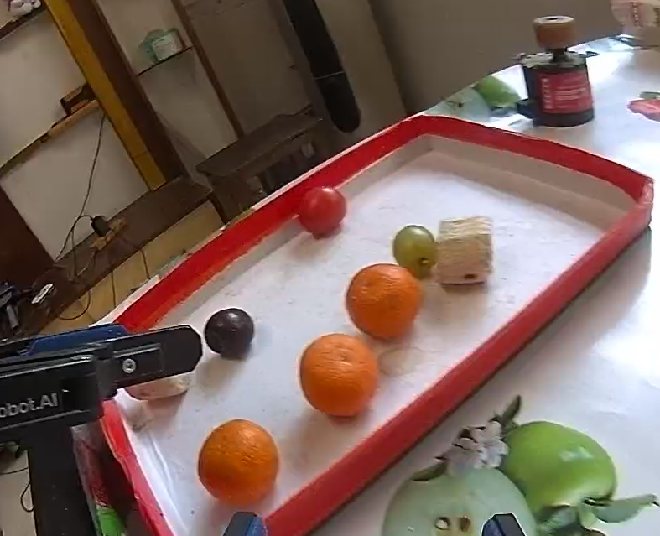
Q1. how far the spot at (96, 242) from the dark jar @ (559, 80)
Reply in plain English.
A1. The direct distance between the spot at (96, 242) and the dark jar @ (559, 80) works out to 187.8 centimetres.

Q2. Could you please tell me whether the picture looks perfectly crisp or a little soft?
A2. A little soft

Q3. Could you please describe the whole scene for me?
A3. A white tray with a red rim sits on a table with a fruit-patterned cover, holding three orange fruits, a few small round items in red, green and dark purple, and pale blocks. A black robotic arm reaches in from the left, and a dark container with a brown top stands behind the tray. In the background there are shelves, a wooden stool and some cables.

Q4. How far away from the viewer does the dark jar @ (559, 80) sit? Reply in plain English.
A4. The dark jar @ (559, 80) is at a depth of 36.9 centimetres.

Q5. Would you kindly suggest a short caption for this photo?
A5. Robot arm beside a tray of fruit

